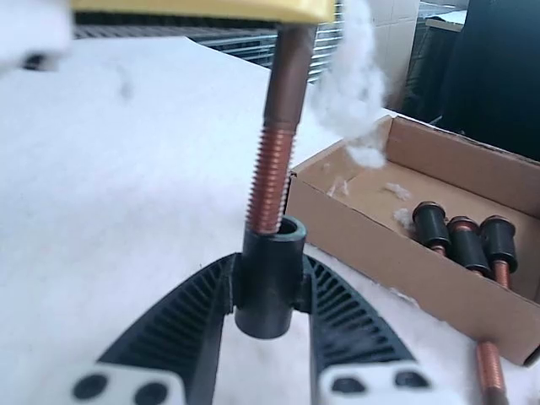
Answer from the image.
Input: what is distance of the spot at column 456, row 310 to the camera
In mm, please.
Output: 195 millimeters, roughly.
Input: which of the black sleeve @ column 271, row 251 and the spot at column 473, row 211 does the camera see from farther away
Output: It's the spot at column 473, row 211.
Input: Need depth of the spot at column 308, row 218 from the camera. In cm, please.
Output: Close to 23.7 centimeters.
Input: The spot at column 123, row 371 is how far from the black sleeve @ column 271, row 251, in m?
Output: Looks like 0.050 meters.
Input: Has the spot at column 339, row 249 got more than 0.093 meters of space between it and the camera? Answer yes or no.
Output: yes
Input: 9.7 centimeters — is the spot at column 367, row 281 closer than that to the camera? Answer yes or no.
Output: no
